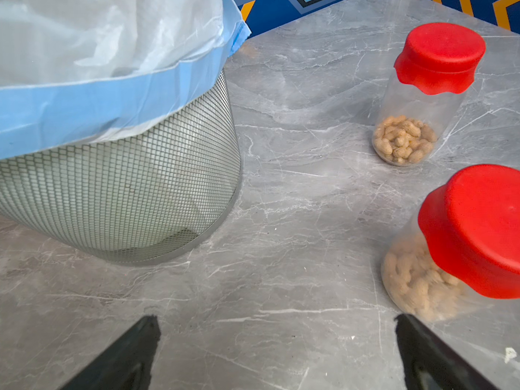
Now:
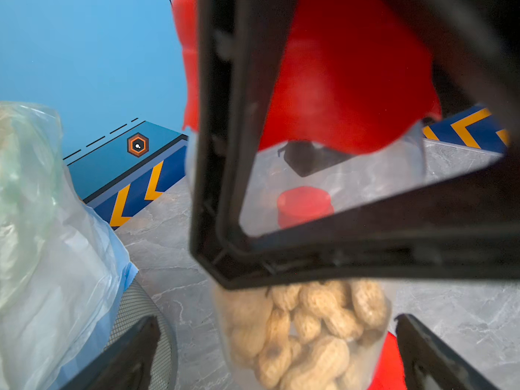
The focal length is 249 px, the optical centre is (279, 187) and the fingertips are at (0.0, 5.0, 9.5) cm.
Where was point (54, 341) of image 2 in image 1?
[177, 30]
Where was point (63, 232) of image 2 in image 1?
out of view
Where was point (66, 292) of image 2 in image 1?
out of view
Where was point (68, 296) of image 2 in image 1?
out of view
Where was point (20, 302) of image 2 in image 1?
out of view
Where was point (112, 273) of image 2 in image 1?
[224, 24]
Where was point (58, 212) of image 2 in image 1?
out of view
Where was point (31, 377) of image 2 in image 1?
[154, 48]
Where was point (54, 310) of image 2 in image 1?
out of view
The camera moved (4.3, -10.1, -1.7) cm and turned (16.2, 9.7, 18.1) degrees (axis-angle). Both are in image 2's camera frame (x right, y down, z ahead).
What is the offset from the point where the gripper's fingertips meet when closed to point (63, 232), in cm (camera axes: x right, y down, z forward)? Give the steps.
Same point in image 1: out of view, so can't triangulate
Depth by eye ≈ 15.9 cm
Right of the camera ≈ -13.8 cm
Down from the camera ≈ 2.7 cm
From the fingertips = (right, down, depth) − fingertips = (-13.8, 2.7, 15.9) − (0.0, 5.0, 9.5) = (-13.8, -2.3, 6.4) cm
Between the fingers? no
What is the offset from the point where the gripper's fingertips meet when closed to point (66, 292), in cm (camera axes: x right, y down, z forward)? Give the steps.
Same point in image 1: out of view, so can't triangulate
Depth by eye ≈ 15.7 cm
Right of the camera ≈ -13.4 cm
Down from the camera ≈ 6.2 cm
From the fingertips = (right, down, depth) − fingertips = (-13.4, 6.2, 15.7) − (0.0, 5.0, 9.5) = (-13.4, 1.2, 6.2) cm
Between the fingers? no
